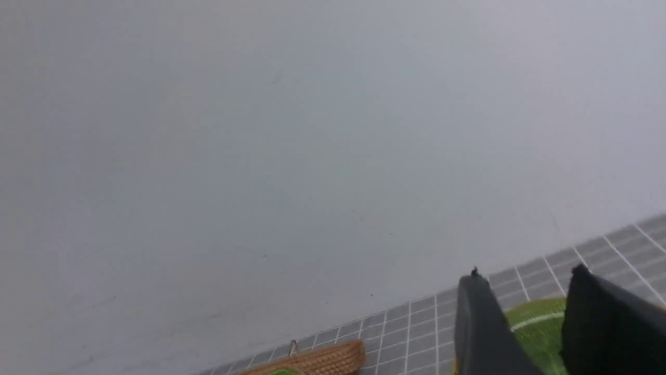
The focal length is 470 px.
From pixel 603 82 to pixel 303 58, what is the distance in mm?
417

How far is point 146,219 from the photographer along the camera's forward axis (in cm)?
81.2

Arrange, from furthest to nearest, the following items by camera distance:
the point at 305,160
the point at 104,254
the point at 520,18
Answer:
the point at 104,254, the point at 305,160, the point at 520,18

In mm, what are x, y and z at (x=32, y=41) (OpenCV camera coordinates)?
(-475, -236, 724)

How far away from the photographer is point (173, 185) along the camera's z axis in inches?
30.82

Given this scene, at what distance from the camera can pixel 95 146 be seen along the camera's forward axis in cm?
77.3

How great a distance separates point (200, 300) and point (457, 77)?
58.7 cm

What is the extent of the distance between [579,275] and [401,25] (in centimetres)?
60.1

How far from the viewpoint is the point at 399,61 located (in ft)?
2.194

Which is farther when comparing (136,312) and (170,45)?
(136,312)

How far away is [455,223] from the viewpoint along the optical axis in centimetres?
74.9

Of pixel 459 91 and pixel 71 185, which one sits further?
pixel 71 185

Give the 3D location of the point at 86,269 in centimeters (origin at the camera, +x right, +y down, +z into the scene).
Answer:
(-46.6, 13.3, 86.2)

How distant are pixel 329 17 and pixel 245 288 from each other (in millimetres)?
480

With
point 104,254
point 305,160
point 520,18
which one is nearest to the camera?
point 520,18

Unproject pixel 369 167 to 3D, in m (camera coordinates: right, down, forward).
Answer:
(0.041, -0.045, 0.732)

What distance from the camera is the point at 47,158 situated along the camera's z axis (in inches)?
31.12

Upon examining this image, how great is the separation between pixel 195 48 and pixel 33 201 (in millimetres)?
413

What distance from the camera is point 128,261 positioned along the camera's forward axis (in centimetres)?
84.8

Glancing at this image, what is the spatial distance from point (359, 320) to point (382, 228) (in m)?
0.186

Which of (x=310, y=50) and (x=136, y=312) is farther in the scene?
(x=136, y=312)

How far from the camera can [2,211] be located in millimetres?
836

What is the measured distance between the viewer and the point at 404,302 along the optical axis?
82.0 centimetres
